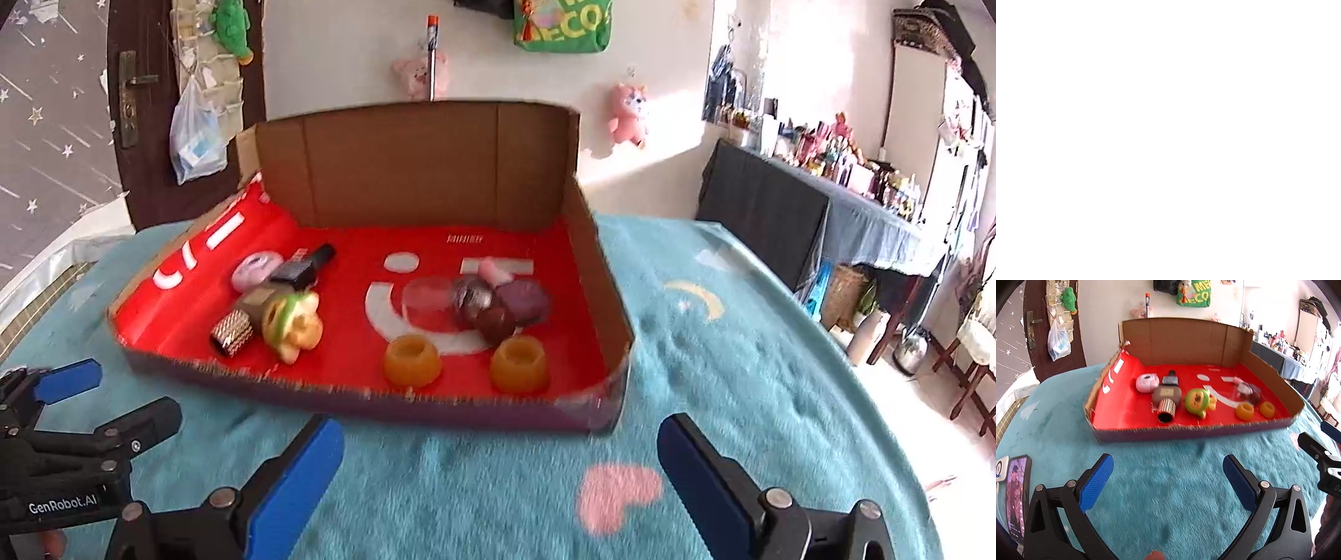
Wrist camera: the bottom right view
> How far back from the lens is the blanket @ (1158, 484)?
0.135 metres
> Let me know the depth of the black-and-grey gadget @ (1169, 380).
0.252 metres
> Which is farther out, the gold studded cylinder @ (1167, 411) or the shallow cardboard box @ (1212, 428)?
the gold studded cylinder
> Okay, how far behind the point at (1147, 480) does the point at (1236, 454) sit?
0.025 metres
